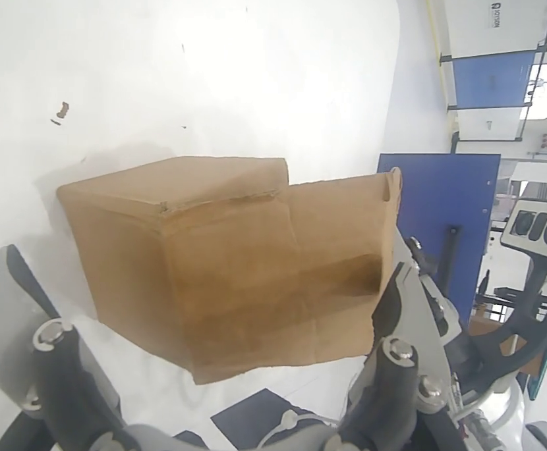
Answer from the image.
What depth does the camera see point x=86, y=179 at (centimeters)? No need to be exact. The camera is 15 centimeters from point x=86, y=179.
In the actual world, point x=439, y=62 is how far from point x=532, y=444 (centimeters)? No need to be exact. Best guess: 494 centimeters.
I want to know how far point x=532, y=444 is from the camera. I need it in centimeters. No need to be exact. The camera is 21 centimeters from point x=532, y=444.
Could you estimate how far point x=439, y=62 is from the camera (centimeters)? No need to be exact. The camera is 423 centimeters from point x=439, y=62.
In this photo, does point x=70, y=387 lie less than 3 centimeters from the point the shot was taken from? Nope
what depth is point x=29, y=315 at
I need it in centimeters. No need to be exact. Roughly 8 centimeters from the viewpoint.
